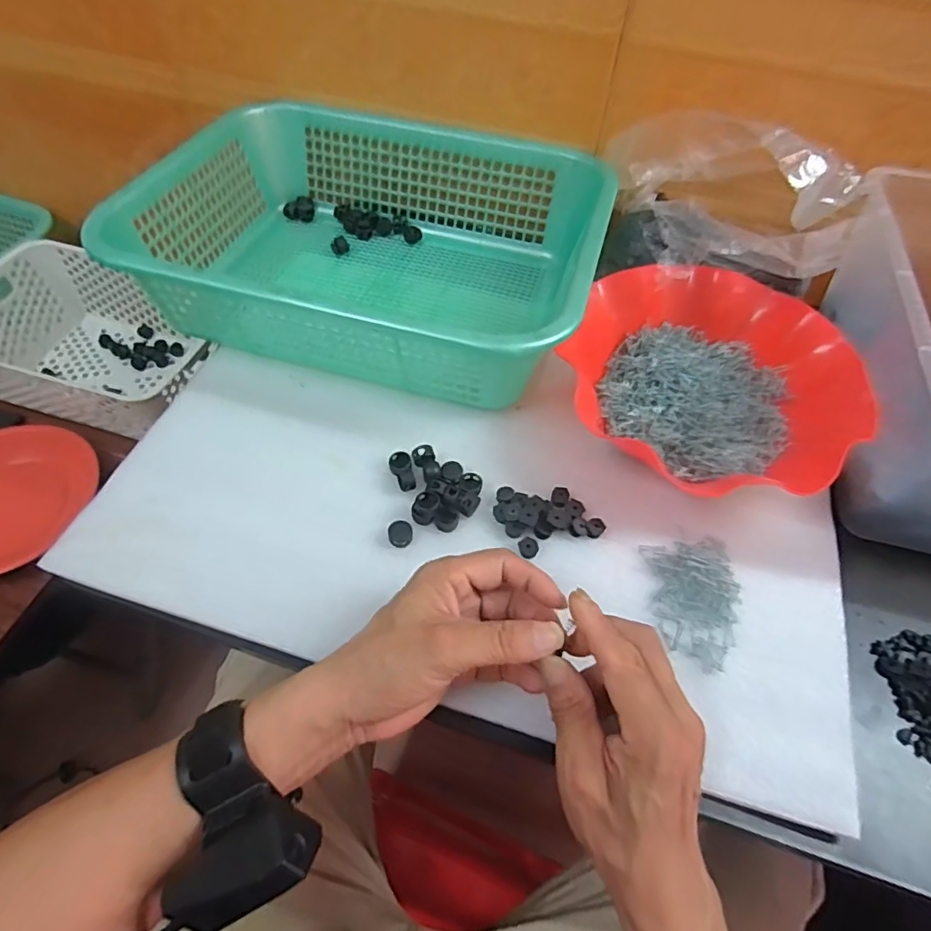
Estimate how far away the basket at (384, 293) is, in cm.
52.1
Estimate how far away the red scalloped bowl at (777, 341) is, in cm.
44.8
